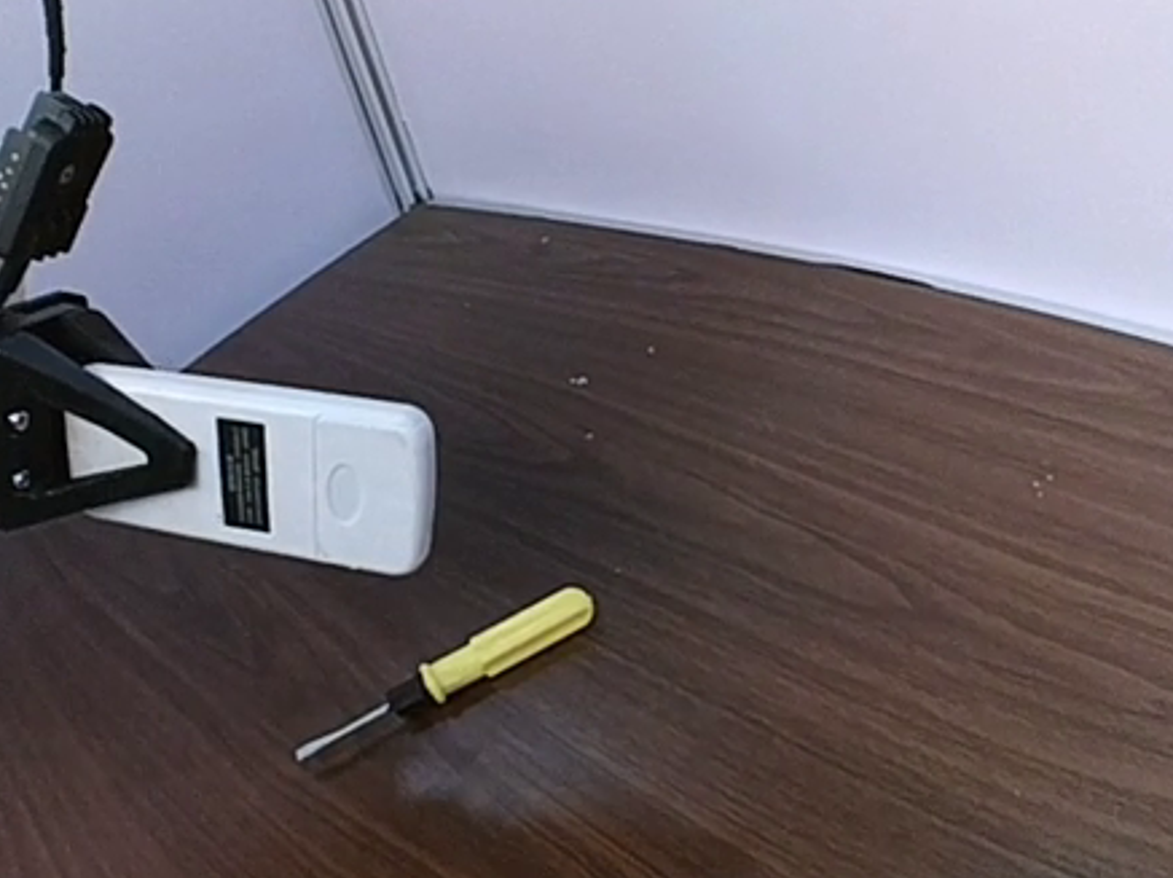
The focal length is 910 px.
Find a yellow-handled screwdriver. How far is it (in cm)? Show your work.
Location: (554, 618)
Opposite edges: (297, 754), (592, 600)
Apparent span = √((592 − 297)² + (754 − 600)²) = 333 px
True span ≈ 14.9 cm
Distance = focal length × true span / apparent span = 910 × 14.9 / 333 = 40.7 cm
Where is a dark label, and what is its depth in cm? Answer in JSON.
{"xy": [240, 439], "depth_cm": 26.6}
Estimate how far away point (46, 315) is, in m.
0.28
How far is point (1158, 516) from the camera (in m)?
0.37
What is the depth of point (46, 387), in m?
0.25
